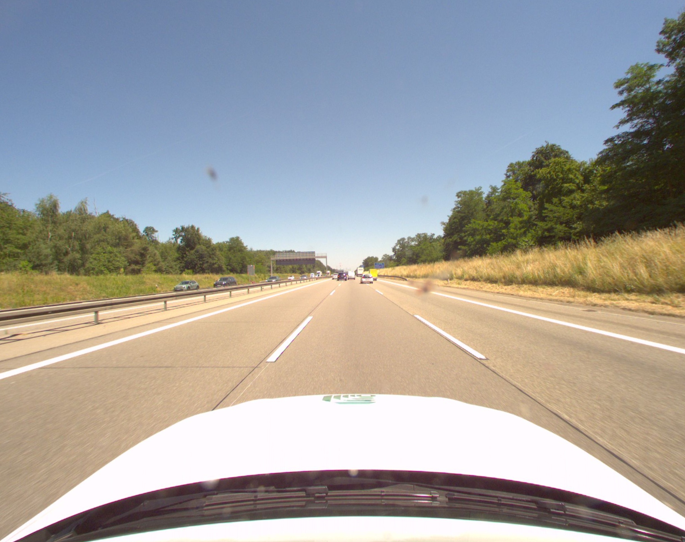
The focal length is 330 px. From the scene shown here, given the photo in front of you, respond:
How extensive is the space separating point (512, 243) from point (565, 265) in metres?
29.3

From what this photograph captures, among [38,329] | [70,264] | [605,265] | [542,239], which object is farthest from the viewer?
[70,264]

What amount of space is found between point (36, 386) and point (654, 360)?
9393 millimetres

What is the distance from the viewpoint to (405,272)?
7020cm

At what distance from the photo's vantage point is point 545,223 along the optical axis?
137 ft

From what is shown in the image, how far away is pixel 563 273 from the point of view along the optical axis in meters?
18.9

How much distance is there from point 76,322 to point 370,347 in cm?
1080

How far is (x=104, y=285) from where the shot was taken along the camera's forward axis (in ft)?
126

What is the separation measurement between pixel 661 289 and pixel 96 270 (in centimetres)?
6284

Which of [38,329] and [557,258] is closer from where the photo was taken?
[38,329]

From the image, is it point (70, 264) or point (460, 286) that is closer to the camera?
point (460, 286)

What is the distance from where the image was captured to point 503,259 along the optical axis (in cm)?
2973

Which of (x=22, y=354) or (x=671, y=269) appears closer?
(x=22, y=354)

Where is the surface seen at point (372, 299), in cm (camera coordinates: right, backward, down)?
(168, -1830, 156)

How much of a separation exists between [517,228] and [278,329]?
4658 cm

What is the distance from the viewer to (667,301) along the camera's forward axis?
11.6m

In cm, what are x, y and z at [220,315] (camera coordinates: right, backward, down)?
(-441, -1194, 161)

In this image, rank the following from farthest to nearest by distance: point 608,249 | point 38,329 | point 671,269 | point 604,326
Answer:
1. point 608,249
2. point 671,269
3. point 38,329
4. point 604,326

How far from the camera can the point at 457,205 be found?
69255 millimetres

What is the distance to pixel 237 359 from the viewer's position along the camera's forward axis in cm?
586

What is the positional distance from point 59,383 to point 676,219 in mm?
32707

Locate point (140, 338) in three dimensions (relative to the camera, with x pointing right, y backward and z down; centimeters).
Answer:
(-481, -785, 159)

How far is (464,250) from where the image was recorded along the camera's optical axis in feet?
189
